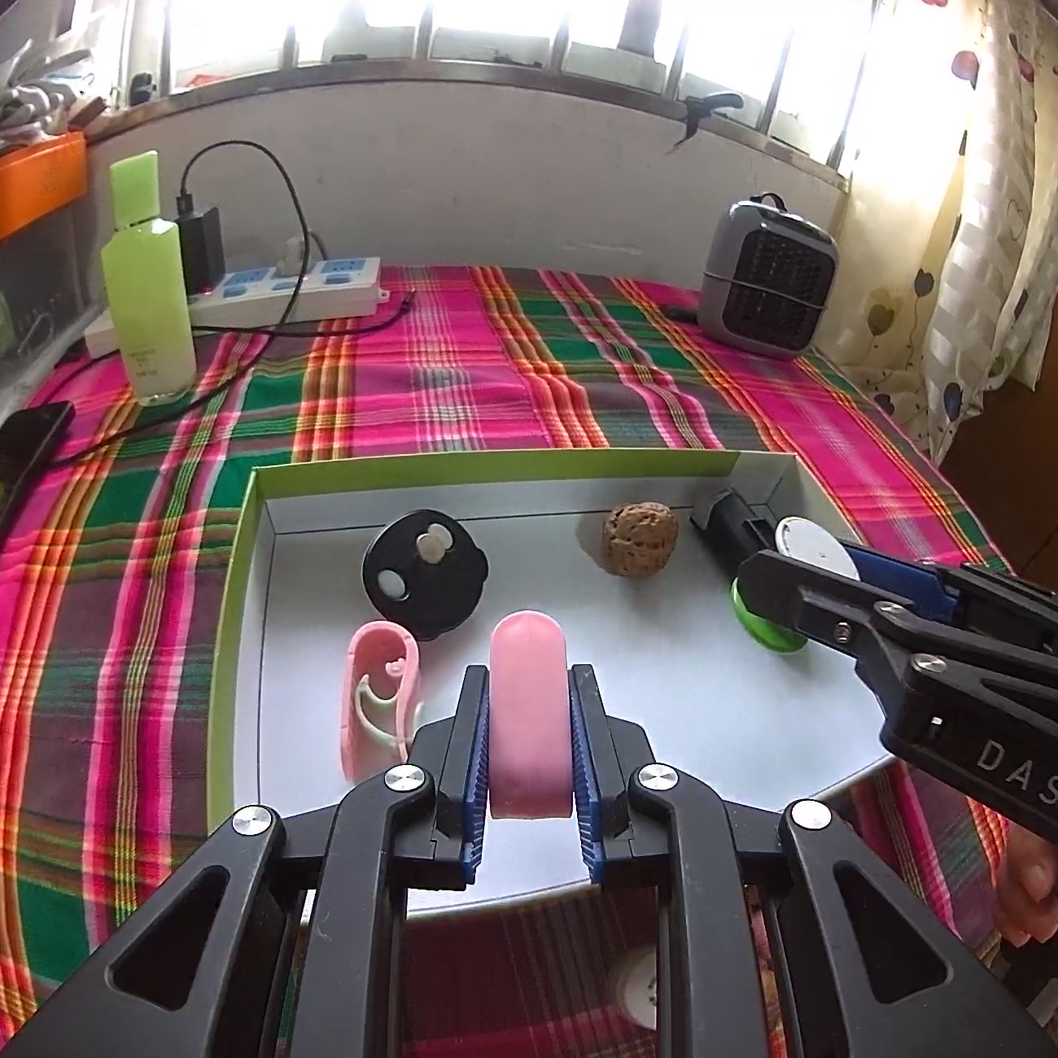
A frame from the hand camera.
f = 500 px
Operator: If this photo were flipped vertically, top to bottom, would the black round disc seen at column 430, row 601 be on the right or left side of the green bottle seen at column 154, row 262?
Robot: right
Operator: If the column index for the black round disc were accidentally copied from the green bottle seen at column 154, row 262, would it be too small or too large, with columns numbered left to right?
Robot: too small
